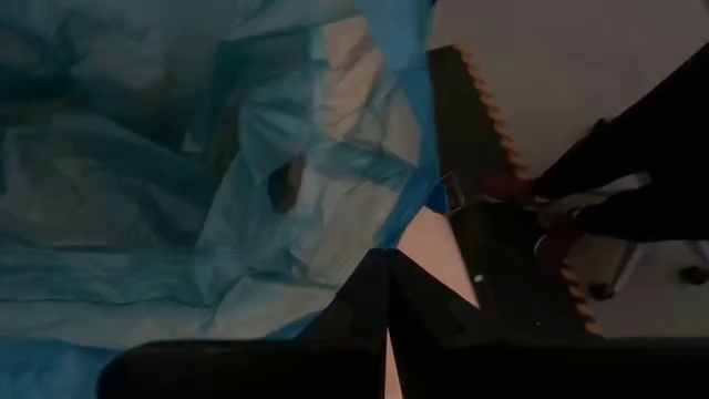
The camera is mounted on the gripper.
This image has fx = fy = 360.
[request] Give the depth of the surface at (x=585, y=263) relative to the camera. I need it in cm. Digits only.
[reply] 120.0
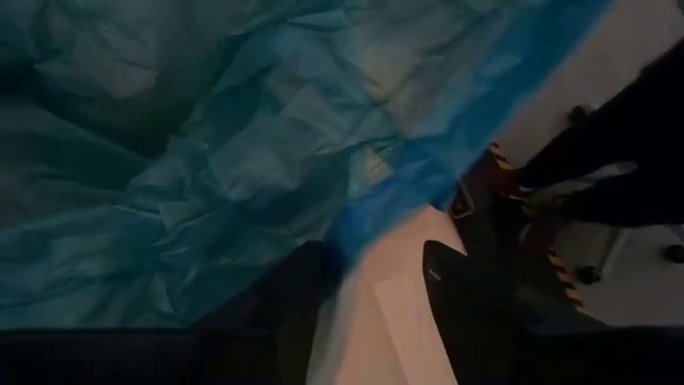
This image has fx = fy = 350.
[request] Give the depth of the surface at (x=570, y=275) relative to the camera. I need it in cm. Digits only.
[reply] 116.7
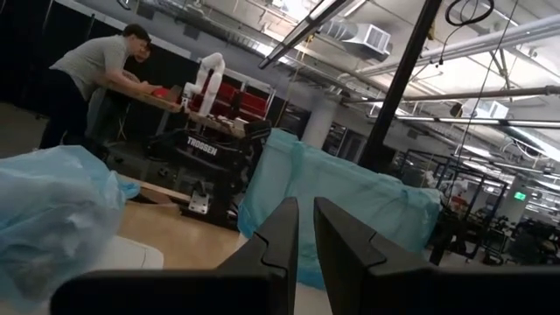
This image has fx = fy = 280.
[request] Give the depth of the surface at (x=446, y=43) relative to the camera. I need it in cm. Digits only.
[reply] 330.9
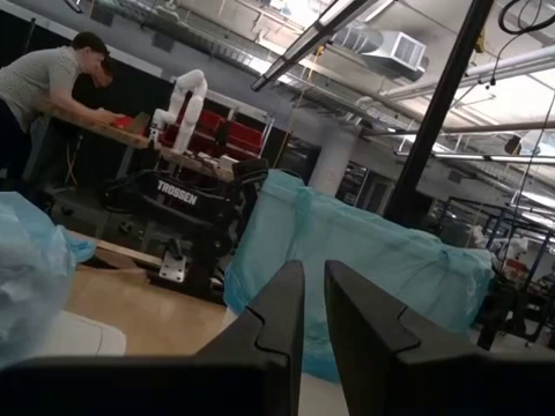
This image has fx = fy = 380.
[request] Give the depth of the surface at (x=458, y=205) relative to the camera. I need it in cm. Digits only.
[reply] 523.6
